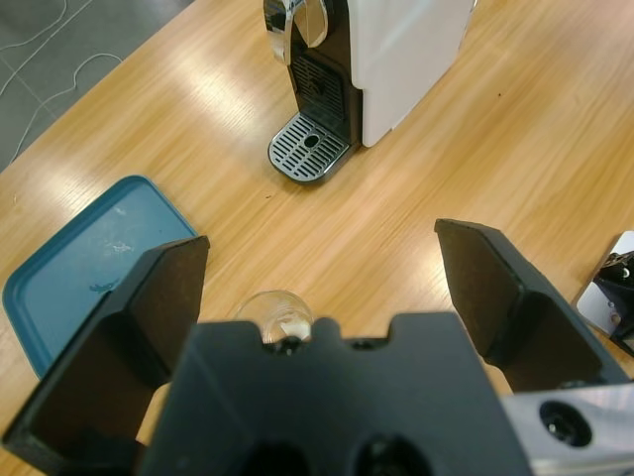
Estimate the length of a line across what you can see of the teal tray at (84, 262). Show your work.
Real span ≈ 24.3 cm
Opposite edges: (17, 334), (165, 196)
Apparent span = √((165 − 17)² + (334 − 196)²) = 202 px
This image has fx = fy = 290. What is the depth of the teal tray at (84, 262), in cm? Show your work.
Depth = focal length × real span ÷ apparent span = 290 × 24.3 ÷ 202 = 34.9 cm
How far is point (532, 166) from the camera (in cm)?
33.8
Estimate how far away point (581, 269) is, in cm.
30.1
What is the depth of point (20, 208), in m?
0.404
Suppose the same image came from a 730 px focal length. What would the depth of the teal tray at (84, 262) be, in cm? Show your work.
Depth = focal length × real span ÷ apparent span = 730 × 24.3 ÷ 202 = 87.8 cm
